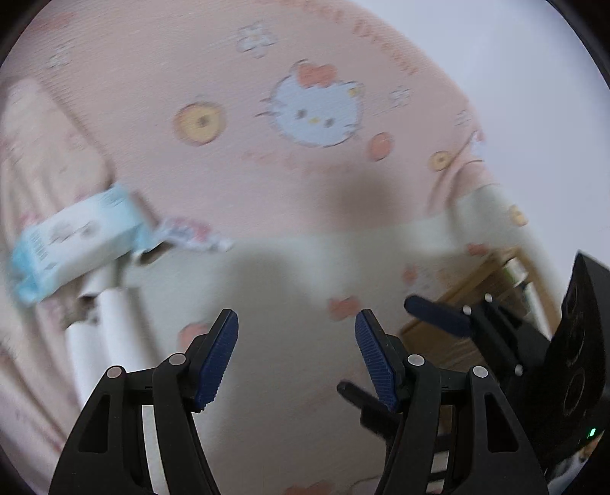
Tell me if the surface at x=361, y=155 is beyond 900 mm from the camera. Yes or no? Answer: No.
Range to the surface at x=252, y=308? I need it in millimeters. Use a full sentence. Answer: The distance from the camera to the surface at x=252, y=308 is 274 mm.
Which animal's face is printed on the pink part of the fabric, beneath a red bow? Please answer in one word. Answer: Cat
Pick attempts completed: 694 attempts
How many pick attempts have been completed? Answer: A total of 694 pick attempts have been completed.
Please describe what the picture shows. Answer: The picture shows a robot's black gripper over a pink and pale fabric with cartoon prints, with a light blue and white packet and white tube-like objects at the left and a wooden container at the right.
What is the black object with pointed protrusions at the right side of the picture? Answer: It is a part of a robotic gripper or arm.
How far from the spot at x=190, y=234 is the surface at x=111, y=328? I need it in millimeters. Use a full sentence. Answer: The actual distance between the surface at x=111, y=328 and the spot at x=190, y=234 is close to 148 mm.
